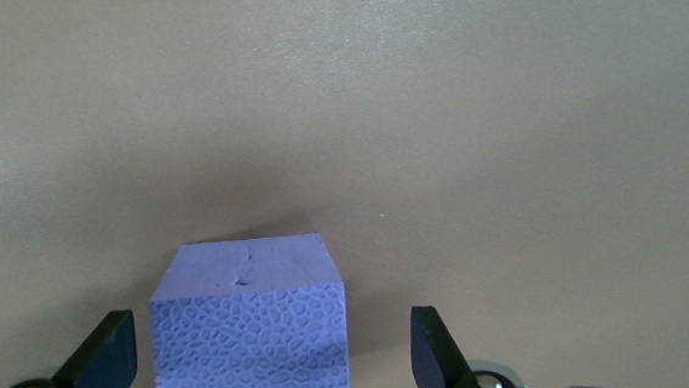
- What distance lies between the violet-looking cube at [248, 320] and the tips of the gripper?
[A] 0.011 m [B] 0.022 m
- B
